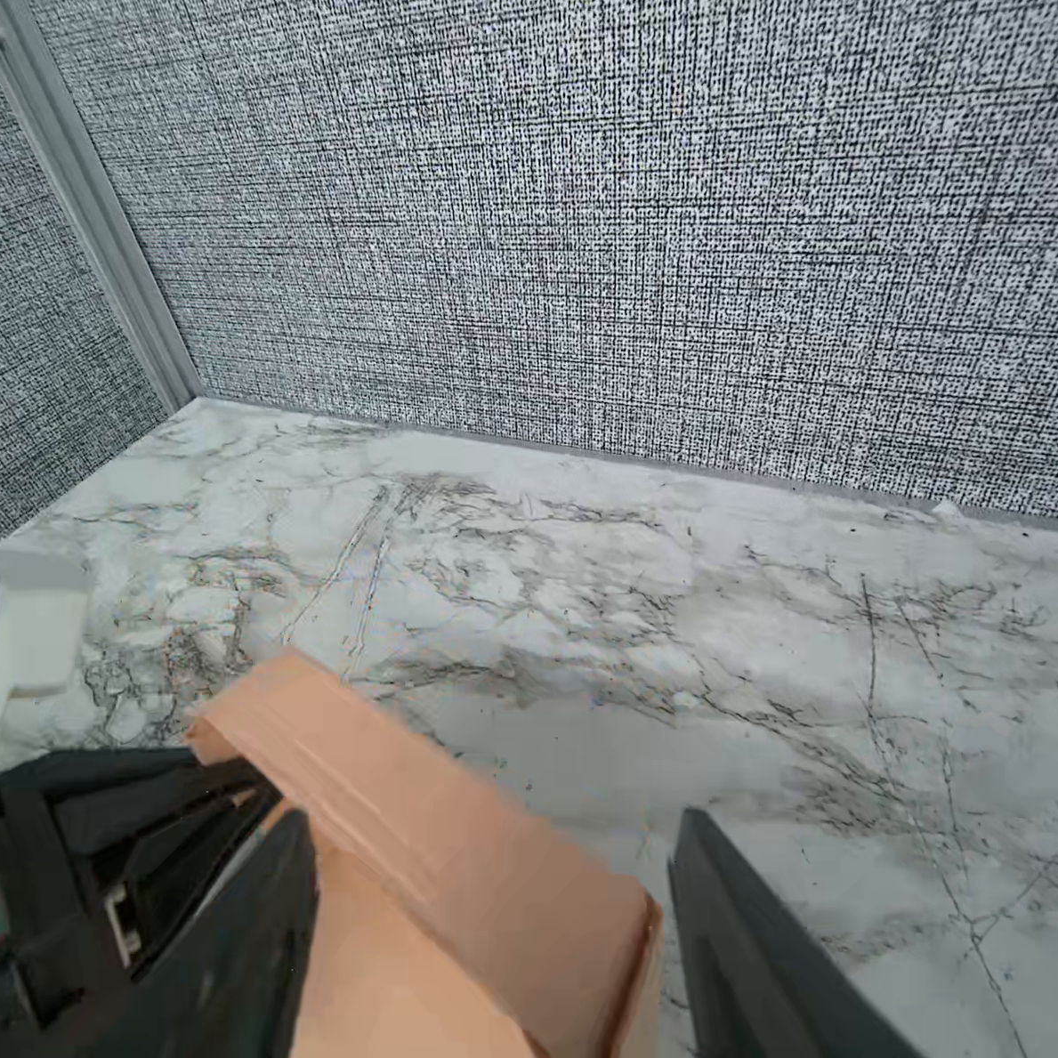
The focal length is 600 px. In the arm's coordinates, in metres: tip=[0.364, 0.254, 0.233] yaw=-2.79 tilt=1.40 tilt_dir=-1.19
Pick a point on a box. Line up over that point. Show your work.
Box: pixel (483, 940)
Spot straight below the gripper: (530, 979)
Error right in the image: about -0.010 m
Error up in the image: about 0.007 m
Image right, in the arm's axes = (cos(yaw), sin(yaw)) = (cos(-2.79), sin(-2.79)) = (-0.939, -0.344)
Image up, in the arm's axes = (-sin(yaw), cos(yaw)) = (0.344, -0.939)
Move = error right * image right + error up * image up = -0.010 * (-0.939, -0.344) + 0.007 * (0.344, -0.939) = (0.012, -0.003) m
Goal = tip + move = (0.364, 0.254) + (0.012, -0.003) = (0.376, 0.251) m
Length of the move = sqrt(0.012^2 + (-0.003)^2) = 0.012 m
Lined up before moving (within 0.02 m)? 0.012 < 0.02, so yes
